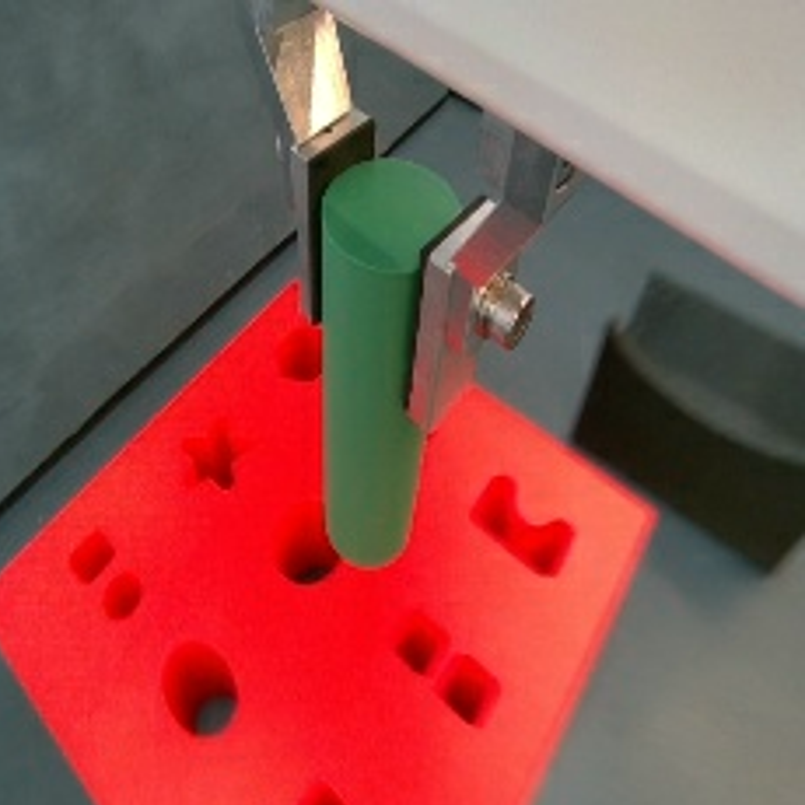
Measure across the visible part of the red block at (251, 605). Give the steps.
Actual size ≈ 23.6 cm
Edge pixels: (68, 505), (544, 765)
Size in pixels = √((544 - 68)² + (765 - 505)²) = 542 px
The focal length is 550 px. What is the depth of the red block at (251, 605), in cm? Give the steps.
Depth = focal length · actual size / size in pixels = 550 · 23.6 / 542 = 23.9 cm
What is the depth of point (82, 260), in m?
0.361
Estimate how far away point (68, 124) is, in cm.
35.7
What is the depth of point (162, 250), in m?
0.390
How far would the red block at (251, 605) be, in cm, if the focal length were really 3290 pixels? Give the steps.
Depth = focal length · actual size / size in pixels = 3290 · 23.6 / 542 = 143.3 cm
